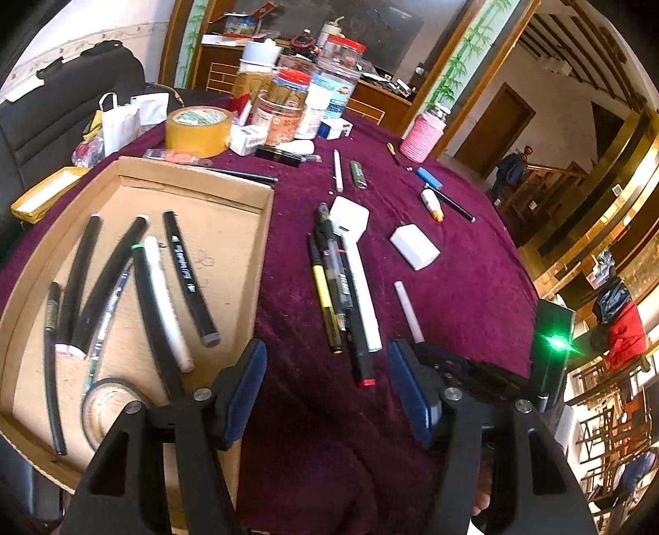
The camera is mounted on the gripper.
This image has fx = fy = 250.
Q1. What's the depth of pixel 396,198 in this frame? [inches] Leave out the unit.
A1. 17.0

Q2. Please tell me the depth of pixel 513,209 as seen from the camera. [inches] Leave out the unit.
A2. 108.8

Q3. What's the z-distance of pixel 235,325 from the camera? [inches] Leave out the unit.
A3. 7.4

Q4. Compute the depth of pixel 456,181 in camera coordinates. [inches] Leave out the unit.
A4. 26.7

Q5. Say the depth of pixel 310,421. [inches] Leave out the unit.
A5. 6.6

